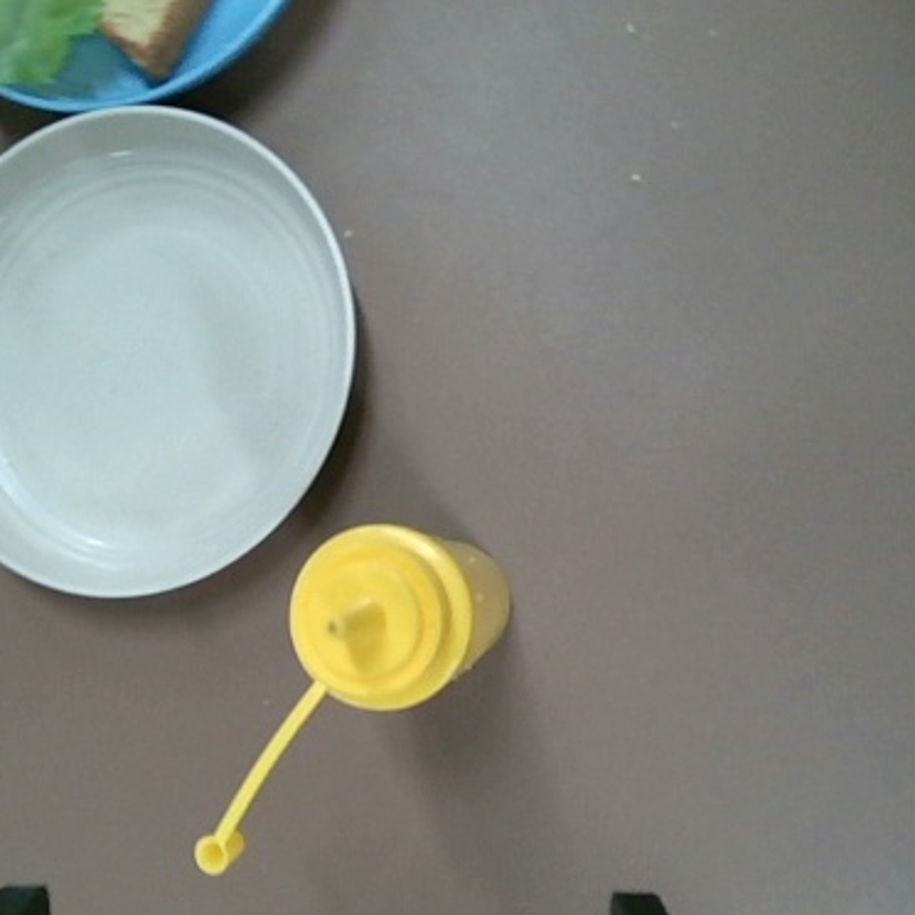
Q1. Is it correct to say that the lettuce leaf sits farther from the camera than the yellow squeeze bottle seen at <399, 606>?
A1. yes

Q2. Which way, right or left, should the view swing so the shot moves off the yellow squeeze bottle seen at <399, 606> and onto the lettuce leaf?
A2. left

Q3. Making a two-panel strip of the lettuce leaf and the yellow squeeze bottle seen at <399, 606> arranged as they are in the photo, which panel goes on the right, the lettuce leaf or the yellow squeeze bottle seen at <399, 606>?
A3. the yellow squeeze bottle

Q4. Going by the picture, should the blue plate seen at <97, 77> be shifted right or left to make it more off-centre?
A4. left

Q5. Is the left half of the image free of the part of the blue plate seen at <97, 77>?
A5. no

